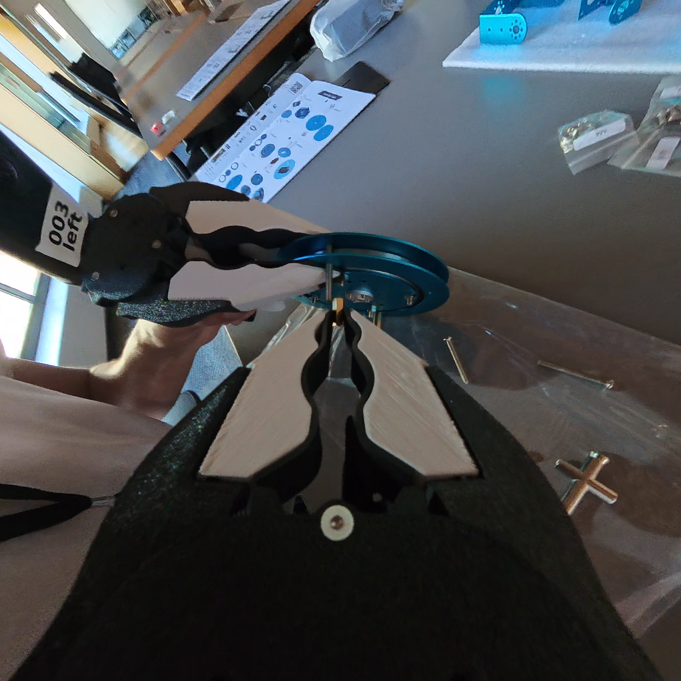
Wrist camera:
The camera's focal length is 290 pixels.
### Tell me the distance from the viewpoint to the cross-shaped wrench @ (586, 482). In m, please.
0.151 meters

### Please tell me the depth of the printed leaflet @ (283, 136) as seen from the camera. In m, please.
0.495 meters

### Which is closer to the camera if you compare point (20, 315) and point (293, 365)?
point (293, 365)

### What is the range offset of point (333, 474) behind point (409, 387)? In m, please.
0.132 meters

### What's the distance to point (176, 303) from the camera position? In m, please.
0.165 meters

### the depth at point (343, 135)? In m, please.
0.417 meters

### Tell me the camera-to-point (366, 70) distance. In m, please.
0.464 meters

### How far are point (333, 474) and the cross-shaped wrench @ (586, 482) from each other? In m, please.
0.154 meters

